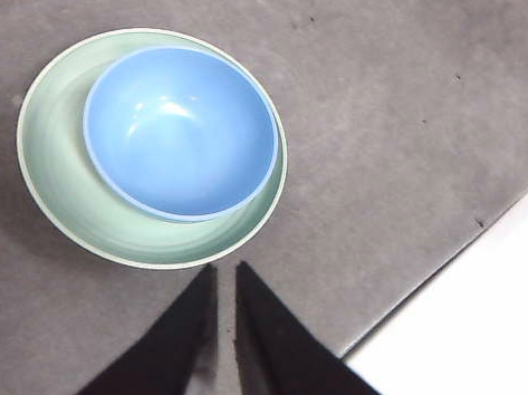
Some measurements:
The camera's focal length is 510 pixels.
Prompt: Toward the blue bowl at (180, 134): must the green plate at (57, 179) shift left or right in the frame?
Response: right

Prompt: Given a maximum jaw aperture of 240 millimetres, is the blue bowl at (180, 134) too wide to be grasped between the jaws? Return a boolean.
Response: false

